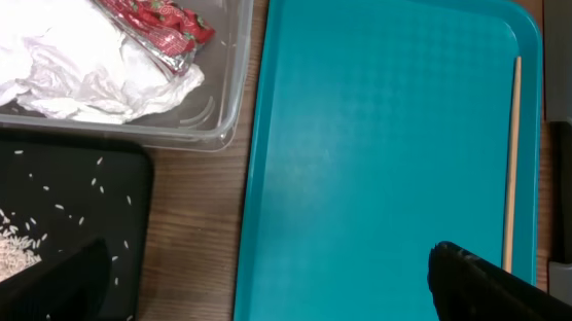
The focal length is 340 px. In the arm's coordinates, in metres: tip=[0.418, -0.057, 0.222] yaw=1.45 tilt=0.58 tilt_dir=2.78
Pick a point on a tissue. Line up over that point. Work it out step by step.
Tissue: at (64, 54)
Going straight down, the gripper lands at: (232, 197)
Error right in the picture ≈ -0.147 m
Error up in the picture ≈ 0.121 m
Picture right, in the arm's axes = (cos(yaw), sin(yaw)) = (cos(1.45), sin(1.45)) = (0.121, 0.993)
Picture up, in the arm's axes = (-sin(yaw), cos(yaw)) = (-0.993, 0.121)
Move = error right × picture right + error up × picture up = -0.147 × (0.121, 0.993) + 0.121 × (-0.993, 0.121) = (-0.138, -0.131) m
Target = tip + move = (0.418, -0.057) + (-0.138, -0.131) = (0.280, -0.188) m
Length of the move = √((-0.138)² + (-0.131)²) = 0.190 m
Lined up before the move (within 0.02 m)? 0.190 ≥ 0.02, so no
